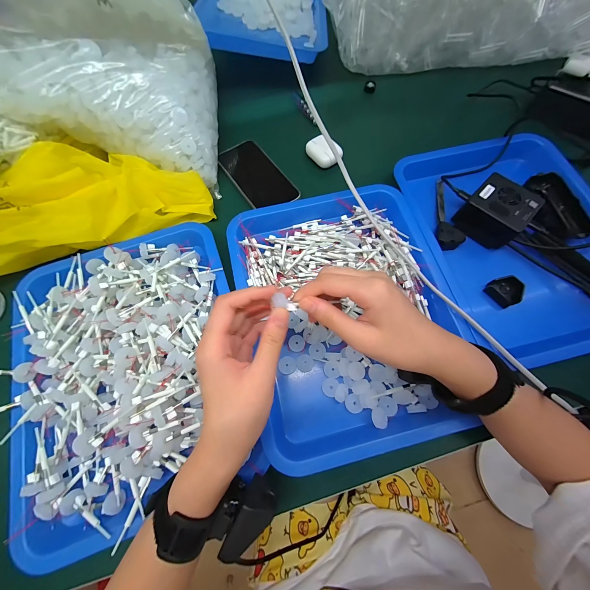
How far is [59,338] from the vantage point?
0.943 feet

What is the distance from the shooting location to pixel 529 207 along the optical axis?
0.332 meters

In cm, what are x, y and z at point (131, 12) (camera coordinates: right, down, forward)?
(-22.2, -38.4, 34.2)

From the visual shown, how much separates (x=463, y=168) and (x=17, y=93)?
617 millimetres

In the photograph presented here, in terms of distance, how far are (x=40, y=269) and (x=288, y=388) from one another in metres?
0.349

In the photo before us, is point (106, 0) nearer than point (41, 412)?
No

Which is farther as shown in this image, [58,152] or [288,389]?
[58,152]

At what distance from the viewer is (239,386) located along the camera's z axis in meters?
0.185

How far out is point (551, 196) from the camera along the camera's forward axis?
382 millimetres

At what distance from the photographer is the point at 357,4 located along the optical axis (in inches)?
16.91

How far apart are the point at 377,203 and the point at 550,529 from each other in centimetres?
39.8

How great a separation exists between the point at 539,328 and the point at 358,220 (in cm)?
32.4

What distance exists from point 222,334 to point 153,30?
0.456 m

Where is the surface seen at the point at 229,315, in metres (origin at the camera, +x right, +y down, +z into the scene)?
(-0.051, 0.015, 0.194)

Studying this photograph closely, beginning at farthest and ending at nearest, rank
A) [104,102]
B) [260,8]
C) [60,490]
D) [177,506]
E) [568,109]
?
[260,8]
[568,109]
[104,102]
[60,490]
[177,506]

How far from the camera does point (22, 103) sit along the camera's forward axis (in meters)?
0.297

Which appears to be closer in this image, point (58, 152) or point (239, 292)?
point (239, 292)

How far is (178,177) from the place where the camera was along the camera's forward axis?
364mm

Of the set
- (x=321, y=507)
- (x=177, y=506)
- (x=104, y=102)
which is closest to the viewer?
(x=177, y=506)

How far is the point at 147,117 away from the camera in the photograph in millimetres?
333

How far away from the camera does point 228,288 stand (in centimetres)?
32.8

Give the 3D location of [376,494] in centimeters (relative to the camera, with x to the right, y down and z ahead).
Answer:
(14.0, 34.5, 43.5)

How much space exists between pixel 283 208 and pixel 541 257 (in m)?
0.373
